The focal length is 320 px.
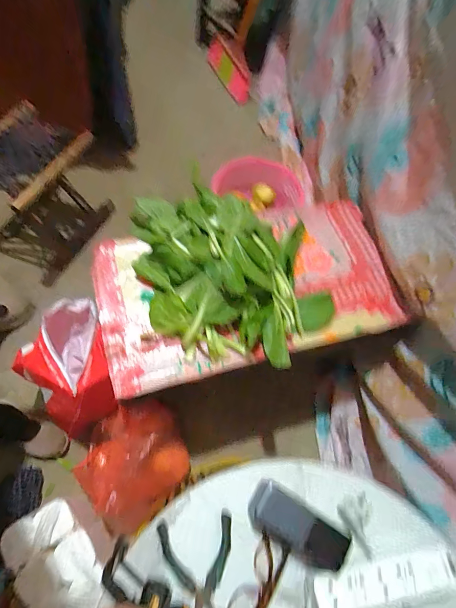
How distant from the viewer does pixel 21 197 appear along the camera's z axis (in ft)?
2.99

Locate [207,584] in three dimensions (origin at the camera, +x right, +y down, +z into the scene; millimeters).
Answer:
(-31, 392, 422)

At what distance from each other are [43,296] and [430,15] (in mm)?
1216

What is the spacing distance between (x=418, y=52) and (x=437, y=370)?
2.295ft

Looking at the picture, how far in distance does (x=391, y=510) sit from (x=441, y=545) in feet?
0.22

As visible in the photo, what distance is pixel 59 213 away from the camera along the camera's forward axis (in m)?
1.12

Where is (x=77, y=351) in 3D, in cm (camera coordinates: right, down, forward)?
(-43.3, 13.7, 86.3)

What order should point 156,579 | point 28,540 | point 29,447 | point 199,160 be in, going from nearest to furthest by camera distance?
point 156,579
point 28,540
point 29,447
point 199,160

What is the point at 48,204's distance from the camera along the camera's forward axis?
1102 mm

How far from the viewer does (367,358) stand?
0.91 metres

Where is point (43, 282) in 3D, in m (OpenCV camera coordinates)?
(-0.650, -0.072, 1.065)

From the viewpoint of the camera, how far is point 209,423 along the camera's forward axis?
1.01 metres

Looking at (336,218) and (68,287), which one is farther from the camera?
(68,287)

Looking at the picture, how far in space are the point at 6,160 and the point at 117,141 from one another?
0.47 meters

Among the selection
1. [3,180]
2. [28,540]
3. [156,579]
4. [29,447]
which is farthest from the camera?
[3,180]

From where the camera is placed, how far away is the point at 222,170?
1342mm

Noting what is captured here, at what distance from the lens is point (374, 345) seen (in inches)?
35.16

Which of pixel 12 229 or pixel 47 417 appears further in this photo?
pixel 12 229

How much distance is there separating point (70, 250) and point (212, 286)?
729mm

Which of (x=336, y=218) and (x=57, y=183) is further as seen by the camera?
(x=57, y=183)

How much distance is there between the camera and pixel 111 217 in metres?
1.18

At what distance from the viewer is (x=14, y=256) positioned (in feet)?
3.43

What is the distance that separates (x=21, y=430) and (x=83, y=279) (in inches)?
21.09
